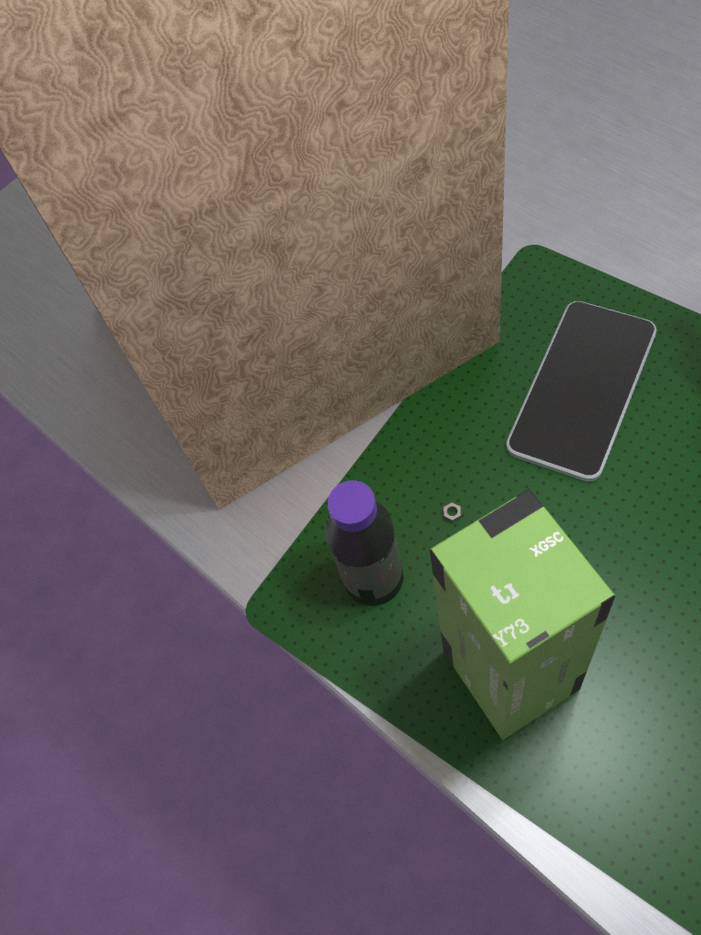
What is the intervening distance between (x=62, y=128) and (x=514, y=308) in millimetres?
465

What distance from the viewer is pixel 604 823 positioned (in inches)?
23.08

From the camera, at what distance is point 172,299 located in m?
0.525

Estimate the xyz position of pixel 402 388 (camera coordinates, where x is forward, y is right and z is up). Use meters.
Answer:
(0.742, 0.043, 0.065)

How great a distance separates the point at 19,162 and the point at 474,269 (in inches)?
13.95

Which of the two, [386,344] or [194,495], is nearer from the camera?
[386,344]

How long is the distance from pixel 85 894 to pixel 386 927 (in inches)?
16.96

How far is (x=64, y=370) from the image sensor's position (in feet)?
2.684

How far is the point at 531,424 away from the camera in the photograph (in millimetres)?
720

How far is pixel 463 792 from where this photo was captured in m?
0.607

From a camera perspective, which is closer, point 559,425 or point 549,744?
point 549,744

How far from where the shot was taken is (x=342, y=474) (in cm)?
73.2

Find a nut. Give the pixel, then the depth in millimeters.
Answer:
[452, 508], 700 millimeters

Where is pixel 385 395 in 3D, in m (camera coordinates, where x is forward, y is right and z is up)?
(0.736, 0.029, 0.058)

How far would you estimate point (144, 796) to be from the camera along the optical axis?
4.389 feet

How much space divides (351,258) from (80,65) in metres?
0.230

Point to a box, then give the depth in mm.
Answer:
(517,611), 461 mm

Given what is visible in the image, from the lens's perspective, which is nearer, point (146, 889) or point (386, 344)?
point (386, 344)

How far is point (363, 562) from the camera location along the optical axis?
0.600 m
